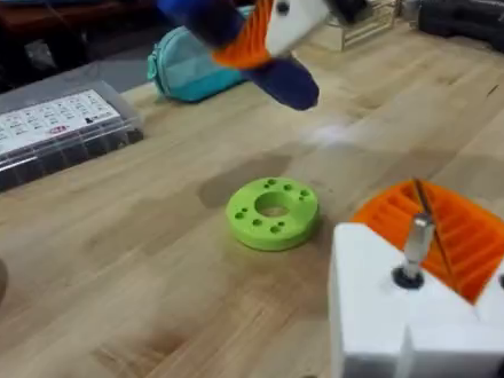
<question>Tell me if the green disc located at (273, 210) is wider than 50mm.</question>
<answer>yes</answer>
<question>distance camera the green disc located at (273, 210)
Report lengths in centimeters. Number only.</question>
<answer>42.4</answer>
